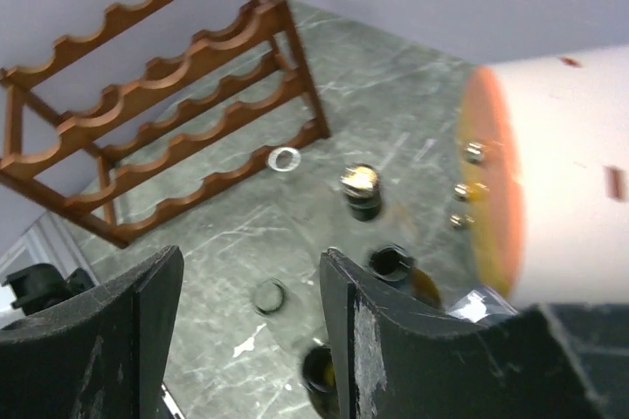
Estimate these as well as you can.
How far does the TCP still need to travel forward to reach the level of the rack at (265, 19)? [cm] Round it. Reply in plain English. Depth-wise, along the approach, the rack lies in front of the fingers by 38 cm.
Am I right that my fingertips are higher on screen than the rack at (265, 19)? No.
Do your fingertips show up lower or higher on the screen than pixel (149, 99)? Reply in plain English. The fingertips are lower in the camera image.
